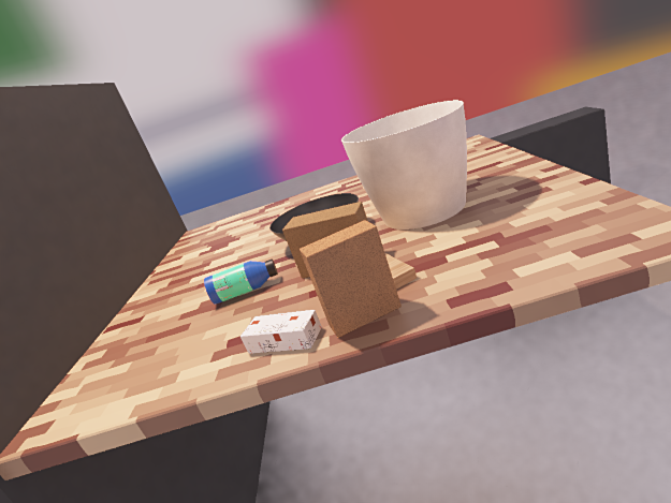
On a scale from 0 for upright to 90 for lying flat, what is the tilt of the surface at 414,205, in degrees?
About 13 degrees
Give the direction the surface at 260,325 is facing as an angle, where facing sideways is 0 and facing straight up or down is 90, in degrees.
About 90 degrees
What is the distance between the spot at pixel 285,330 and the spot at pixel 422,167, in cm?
About 35.2 centimetres
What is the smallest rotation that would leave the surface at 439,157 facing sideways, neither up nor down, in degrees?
About 9 degrees
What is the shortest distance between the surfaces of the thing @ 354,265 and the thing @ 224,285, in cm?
About 20.6 centimetres
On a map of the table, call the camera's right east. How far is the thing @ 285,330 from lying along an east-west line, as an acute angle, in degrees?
About 18 degrees
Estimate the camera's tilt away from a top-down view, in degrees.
About 68 degrees
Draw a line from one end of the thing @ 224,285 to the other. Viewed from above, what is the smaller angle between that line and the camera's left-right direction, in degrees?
About 10 degrees
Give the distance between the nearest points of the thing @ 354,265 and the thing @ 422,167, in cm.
About 19.5 centimetres
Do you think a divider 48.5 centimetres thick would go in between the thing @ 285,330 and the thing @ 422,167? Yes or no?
No
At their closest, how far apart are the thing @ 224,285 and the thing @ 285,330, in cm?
About 14.0 centimetres
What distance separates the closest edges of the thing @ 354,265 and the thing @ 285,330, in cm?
About 1.0 centimetres
